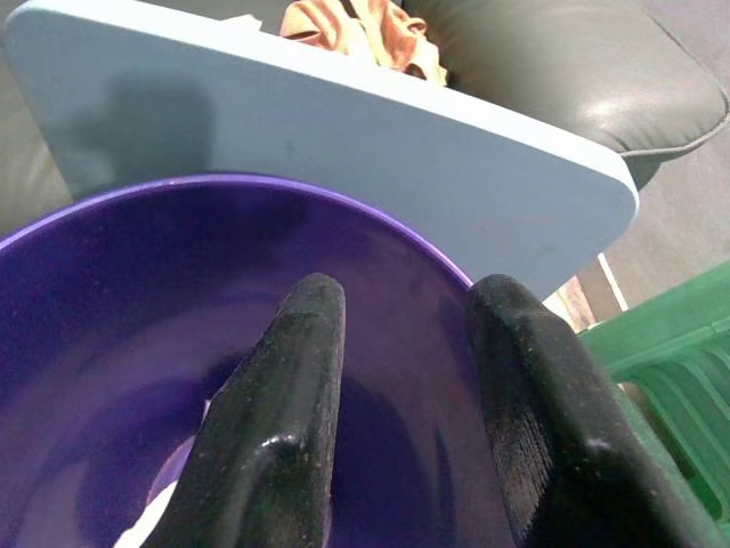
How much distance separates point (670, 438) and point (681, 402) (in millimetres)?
71

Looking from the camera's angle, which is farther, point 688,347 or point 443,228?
point 688,347

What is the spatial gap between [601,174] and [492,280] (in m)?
0.207

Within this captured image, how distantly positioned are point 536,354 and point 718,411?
55.1 centimetres

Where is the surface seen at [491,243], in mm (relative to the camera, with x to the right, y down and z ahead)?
(86, -18, 311)

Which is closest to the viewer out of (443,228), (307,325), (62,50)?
(307,325)

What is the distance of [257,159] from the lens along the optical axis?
0.275m

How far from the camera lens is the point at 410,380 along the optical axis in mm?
312

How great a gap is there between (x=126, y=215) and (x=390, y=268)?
148 mm

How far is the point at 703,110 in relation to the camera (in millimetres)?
476

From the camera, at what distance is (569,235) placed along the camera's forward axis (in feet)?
0.981

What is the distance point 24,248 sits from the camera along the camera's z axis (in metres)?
0.205

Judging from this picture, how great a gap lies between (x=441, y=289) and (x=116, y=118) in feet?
0.695

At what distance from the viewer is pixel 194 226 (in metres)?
0.253

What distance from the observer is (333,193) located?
25.8cm

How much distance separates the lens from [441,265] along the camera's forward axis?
25.8 cm

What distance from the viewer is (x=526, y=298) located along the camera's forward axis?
85mm

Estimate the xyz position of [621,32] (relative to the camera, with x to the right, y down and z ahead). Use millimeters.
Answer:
(293, -270, 518)

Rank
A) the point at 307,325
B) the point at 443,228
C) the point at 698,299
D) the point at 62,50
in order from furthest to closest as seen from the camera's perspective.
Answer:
the point at 698,299 → the point at 443,228 → the point at 62,50 → the point at 307,325

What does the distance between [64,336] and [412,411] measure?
0.218 meters

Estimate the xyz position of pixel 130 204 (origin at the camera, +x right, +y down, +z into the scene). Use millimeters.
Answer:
(-115, -32, 225)

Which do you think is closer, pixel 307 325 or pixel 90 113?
pixel 307 325

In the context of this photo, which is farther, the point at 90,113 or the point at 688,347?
the point at 688,347
